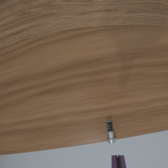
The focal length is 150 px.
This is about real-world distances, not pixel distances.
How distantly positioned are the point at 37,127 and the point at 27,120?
0.91 inches

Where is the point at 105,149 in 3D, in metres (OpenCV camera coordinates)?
(0.177, 0.551, 1.161)

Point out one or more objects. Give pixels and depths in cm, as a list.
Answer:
- bolt [110, 134]: 23.0 cm

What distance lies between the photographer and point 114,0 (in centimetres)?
23.9

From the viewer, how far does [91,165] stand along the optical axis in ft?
3.874

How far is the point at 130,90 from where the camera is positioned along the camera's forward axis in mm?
237

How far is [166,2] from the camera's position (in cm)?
22.5

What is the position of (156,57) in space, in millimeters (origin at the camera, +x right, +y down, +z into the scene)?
(121, -50, 230)

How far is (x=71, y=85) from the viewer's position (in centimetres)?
25.2

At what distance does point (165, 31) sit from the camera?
0.227 m

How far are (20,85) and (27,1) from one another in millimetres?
173

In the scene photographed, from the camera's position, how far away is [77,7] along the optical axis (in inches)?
9.81

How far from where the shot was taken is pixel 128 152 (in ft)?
3.708
